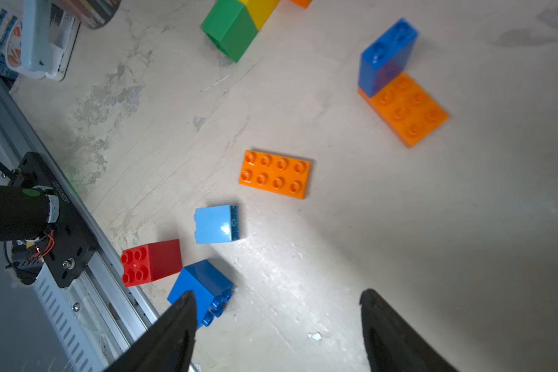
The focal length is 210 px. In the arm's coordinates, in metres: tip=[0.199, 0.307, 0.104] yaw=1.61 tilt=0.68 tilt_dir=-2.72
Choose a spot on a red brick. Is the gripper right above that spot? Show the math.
Red brick: pixel (151, 263)
Spot straight below the gripper: (311, 266)
Error right in the picture ≈ -0.138 m
Error up in the picture ≈ 0.000 m
Picture right, in the arm's axes = (cos(yaw), sin(yaw)) = (cos(1.61), sin(1.61)) = (-0.039, 0.999)
Picture up, in the arm's axes = (-sin(yaw), cos(yaw)) = (-0.999, -0.039)
Move = error right × picture right + error up × picture up = -0.138 × (-0.039, 0.999) + 0.000 × (-0.999, -0.039) = (0.005, -0.138) m
Target = tip + move = (0.199, 0.307) + (0.005, -0.138) = (0.204, 0.169) m
Distance to move = √(0.005² + (-0.138)²) = 0.138 m
Lined up (within 0.02 m)? 0.138 ≥ 0.02, so no
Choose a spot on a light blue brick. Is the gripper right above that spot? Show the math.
Light blue brick: pixel (214, 223)
Spot straight below the gripper: (311, 266)
Error right in the picture ≈ -0.087 m
Error up in the picture ≈ 0.033 m
Picture right, in the arm's axes = (cos(yaw), sin(yaw)) = (cos(1.61), sin(1.61)) = (-0.039, 0.999)
Picture up, in the arm's axes = (-sin(yaw), cos(yaw)) = (-0.999, -0.039)
Move = error right × picture right + error up × picture up = -0.087 × (-0.039, 0.999) + 0.033 × (-0.999, -0.039) = (-0.030, -0.088) m
Target = tip + move = (0.199, 0.307) + (-0.030, -0.088) = (0.169, 0.219) m
Distance to move = √((-0.030)² + (-0.088)²) = 0.093 m
Lined up (within 0.02 m)? 0.093 ≥ 0.02, so no
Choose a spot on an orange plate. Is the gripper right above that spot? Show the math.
Orange plate: pixel (401, 97)
Spot straight below the gripper: (311, 266)
Error right in the picture ≈ 0.076 m
Error up in the picture ≈ 0.126 m
Picture right, in the arm's axes = (cos(yaw), sin(yaw)) = (cos(1.61), sin(1.61)) = (-0.039, 0.999)
Picture up, in the arm's axes = (-sin(yaw), cos(yaw)) = (-0.999, -0.039)
Move = error right × picture right + error up × picture up = 0.076 × (-0.039, 0.999) + 0.126 × (-0.999, -0.039) = (-0.129, 0.071) m
Target = tip + move = (0.199, 0.307) + (-0.129, 0.071) = (0.070, 0.378) m
Distance to move = √((-0.129)² + 0.071²) = 0.147 m
Lined up (within 0.02 m)? 0.147 ≥ 0.02, so no
